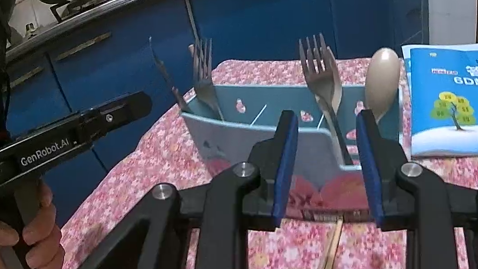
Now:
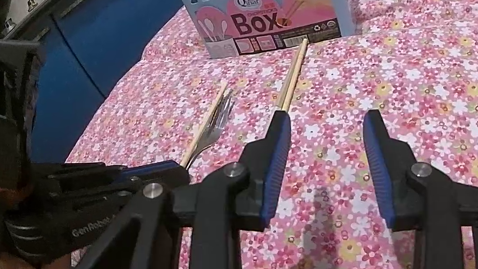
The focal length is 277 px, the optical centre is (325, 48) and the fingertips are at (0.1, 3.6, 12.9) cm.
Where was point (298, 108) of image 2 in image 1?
out of view
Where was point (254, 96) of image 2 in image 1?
out of view
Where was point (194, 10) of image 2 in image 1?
[206, 155]
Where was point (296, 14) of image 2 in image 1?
[336, 200]
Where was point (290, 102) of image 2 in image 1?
out of view
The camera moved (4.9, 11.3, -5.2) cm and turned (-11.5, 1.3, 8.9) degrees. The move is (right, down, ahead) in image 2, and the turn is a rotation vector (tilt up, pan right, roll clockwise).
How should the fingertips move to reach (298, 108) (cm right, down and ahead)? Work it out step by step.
Match in image 1: out of view, so can't triangulate
Estimated depth: about 21.7 cm
Right of the camera = (x - centre x) * depth / focal length = (298 - 325) * 21.7 / 277 = -2.1 cm
Down from the camera = (y - centre y) * depth / focal length = (108 - 48) * 21.7 / 277 = 4.7 cm
From the fingertips = (right, down, depth) - fingertips = (-2.1, 4.7, 21.7) - (0.1, 3.6, 12.9) = (-2.2, 1.1, 8.8) cm
Would closing now pinch that exact spot? no
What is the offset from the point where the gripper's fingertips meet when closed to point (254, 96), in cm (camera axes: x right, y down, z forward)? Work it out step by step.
Match in image 1: out of view, so can't triangulate
Estimated depth: about 24.3 cm
Right of the camera: about -6.4 cm
Down from the camera: about 4.3 cm
From the fingertips = (right, down, depth) - fingertips = (-6.4, 4.3, 24.3) - (0.1, 3.6, 12.9) = (-6.5, 0.7, 11.4) cm
Would closing now pinch that exact spot? no
